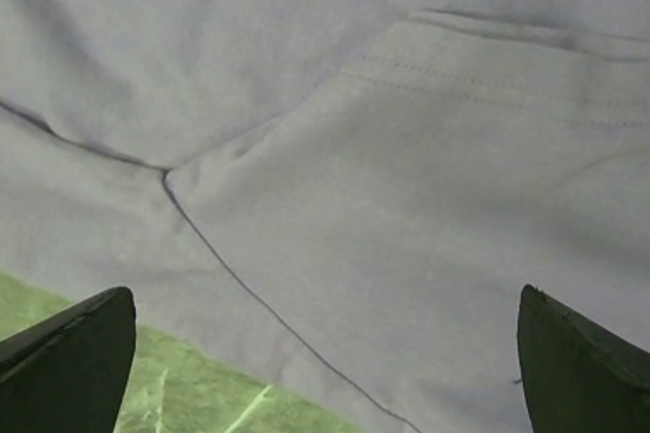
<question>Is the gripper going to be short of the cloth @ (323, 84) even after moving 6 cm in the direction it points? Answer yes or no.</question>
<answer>Yes</answer>
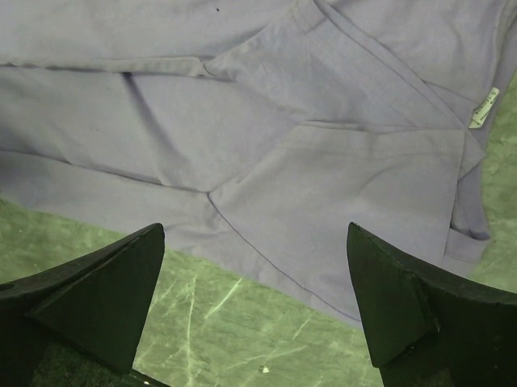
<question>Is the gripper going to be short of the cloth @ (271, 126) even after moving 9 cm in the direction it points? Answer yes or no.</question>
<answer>Yes</answer>
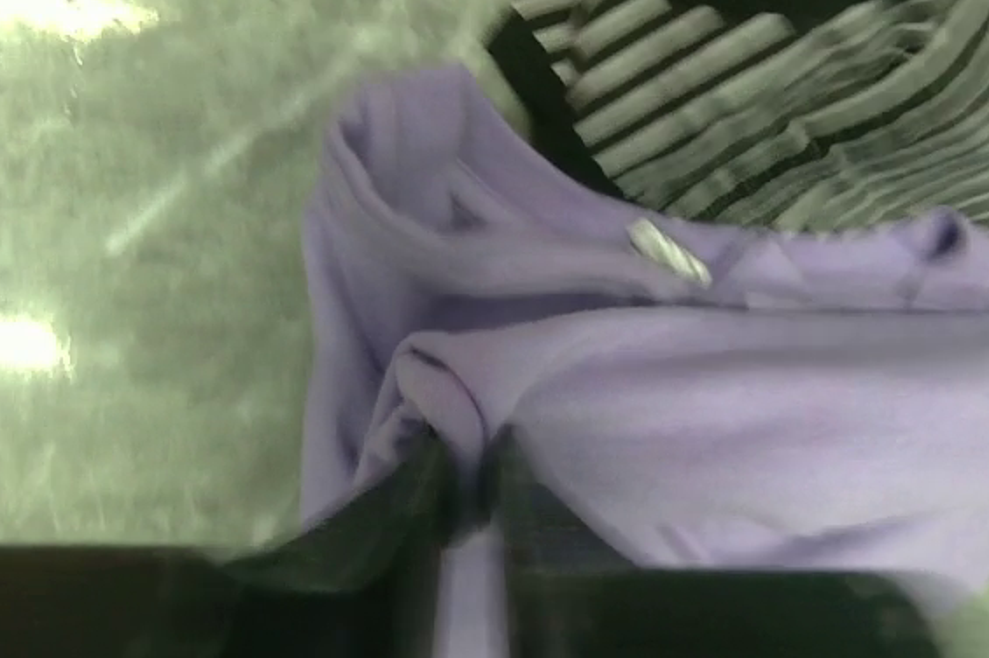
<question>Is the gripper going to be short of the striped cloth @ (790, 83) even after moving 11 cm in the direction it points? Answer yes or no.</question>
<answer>No</answer>
